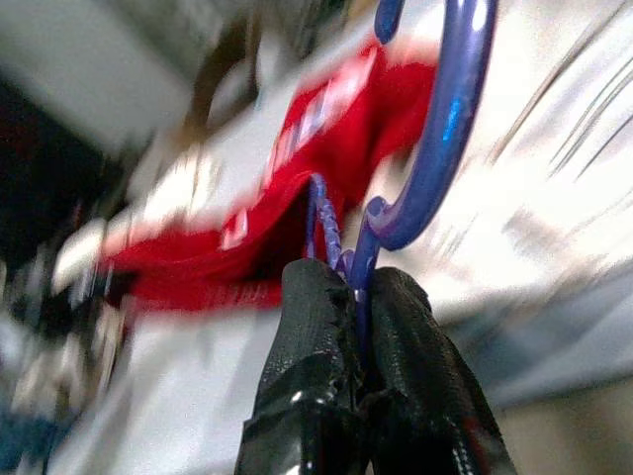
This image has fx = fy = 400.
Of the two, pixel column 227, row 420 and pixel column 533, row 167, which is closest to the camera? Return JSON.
{"estimate": "pixel column 533, row 167"}
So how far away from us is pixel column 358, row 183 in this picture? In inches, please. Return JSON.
{"estimate_in": 12.0}
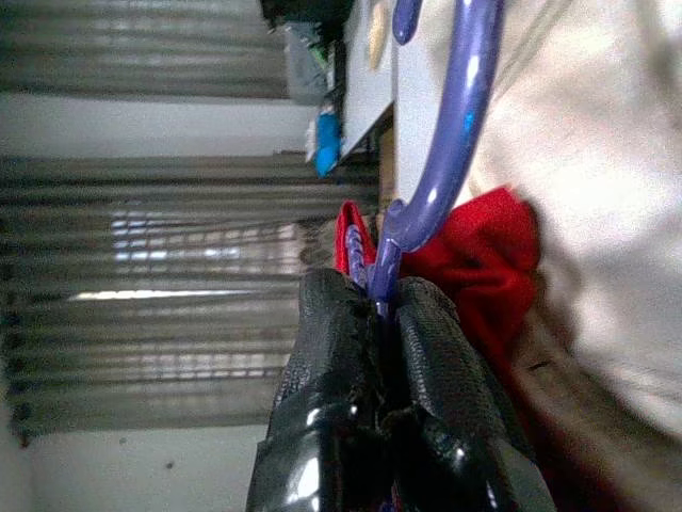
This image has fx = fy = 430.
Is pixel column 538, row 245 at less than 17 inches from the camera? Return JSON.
{"estimate": true}
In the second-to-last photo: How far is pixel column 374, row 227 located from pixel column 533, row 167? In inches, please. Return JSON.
{"estimate_in": 7.4}
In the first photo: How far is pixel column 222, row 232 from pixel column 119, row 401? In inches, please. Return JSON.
{"estimate_in": 10.0}
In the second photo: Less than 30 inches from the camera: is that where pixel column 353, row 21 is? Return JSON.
{"estimate": false}
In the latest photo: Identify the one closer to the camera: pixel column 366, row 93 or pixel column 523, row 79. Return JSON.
{"estimate": "pixel column 523, row 79"}
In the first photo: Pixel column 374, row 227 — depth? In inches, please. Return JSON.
{"estimate_in": 2.7}
